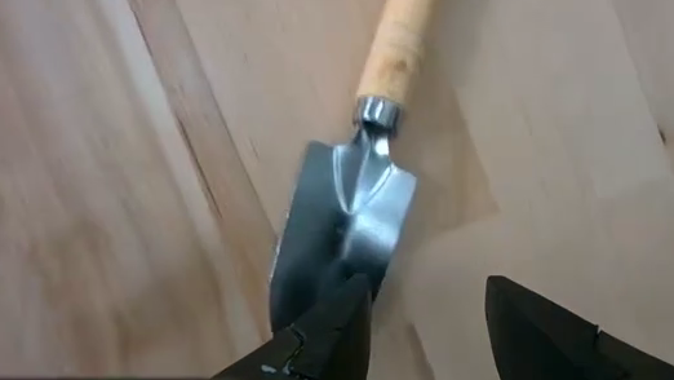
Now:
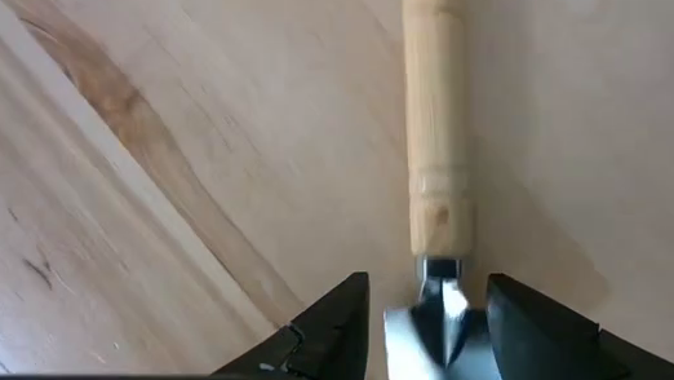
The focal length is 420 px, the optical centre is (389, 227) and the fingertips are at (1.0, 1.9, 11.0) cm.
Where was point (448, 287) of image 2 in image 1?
[377, 145]
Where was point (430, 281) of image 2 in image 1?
[363, 131]
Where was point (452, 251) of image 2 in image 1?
[399, 99]
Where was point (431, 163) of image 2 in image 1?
[404, 21]
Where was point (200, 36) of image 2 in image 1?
out of view
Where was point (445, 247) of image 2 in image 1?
[394, 93]
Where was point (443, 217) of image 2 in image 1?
[401, 67]
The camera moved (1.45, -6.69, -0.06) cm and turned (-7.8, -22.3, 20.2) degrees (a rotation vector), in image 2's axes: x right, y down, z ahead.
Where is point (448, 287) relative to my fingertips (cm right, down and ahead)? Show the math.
Same point in image 1: (377, 145)
Lens distortion: small
With the camera's turn undone = (377, 145) rotated by (7.8, 22.3, -20.2) degrees = (504, 58)
Parallax in y = 58 - 287 = -229 px
Pixels from centre = 58 - 227 = -169 px
Depth = (focal length * move down - pixels from centre * move ahead) / parallax = (420 * (-6.69) - (-169) * (-0.06)) / (-229) = (-2809.8 - 10.14) / (-229) = -2819.94 / (-229) = 12.3 cm
Right of the camera = (x - centre x) * depth / focal length = (448 - 389) * 12.3 / 420 = 1.7 cm
Down from the camera = (y - centre y) * depth / focal length = (287 - 227) * 12.3 / 420 = 1.8 cm
From the fingertips = (right, down, depth) - fingertips = (1.7, 1.8, 12.3) - (1.0, 1.9, 11.0) = (0.7, -0.1, 1.3) cm
Between the fingers? maybe
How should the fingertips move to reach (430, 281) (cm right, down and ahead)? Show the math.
Same point in image 1: (363, 131)
Lens distortion: small
With the camera's turn undone = (363, 131) rotated by (7.8, 22.3, -20.2) degrees = (484, 50)
Parallax in y = 50 - 281 = -231 px
Pixels from centre = 50 - 227 = -177 px
Depth = (focal length * move down - pixels from centre * move ahead) / parallax = (420 * (-6.69) - (-177) * (-0.06)) / (-231) = (-2809.8 - 10.62) / (-231) = -2820.42 / (-231) = 12.2 cm
Right of the camera = (x - centre x) * depth / focal length = (430 - 389) * 12.2 / 420 = 1.2 cm
Down from the camera = (y - centre y) * depth / focal length = (281 - 227) * 12.2 / 420 = 1.6 cm
From the fingertips = (right, down, depth) - fingertips = (1.2, 1.6, 12.2) - (1.0, 1.9, 11.0) = (0.2, -0.3, 1.2) cm
Between the fingers? maybe
